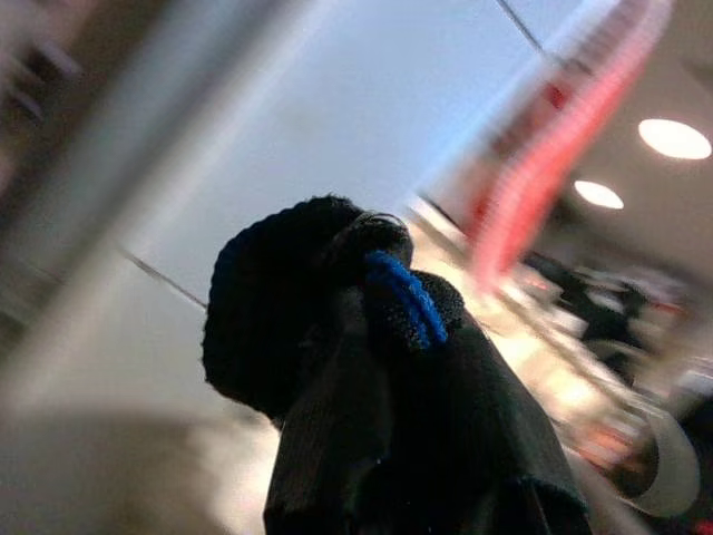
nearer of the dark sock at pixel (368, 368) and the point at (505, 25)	the dark sock at pixel (368, 368)
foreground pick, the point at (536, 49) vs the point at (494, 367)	the point at (494, 367)
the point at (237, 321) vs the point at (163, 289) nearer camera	the point at (237, 321)
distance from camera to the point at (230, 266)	4.0 inches
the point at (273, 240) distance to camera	4.1 inches
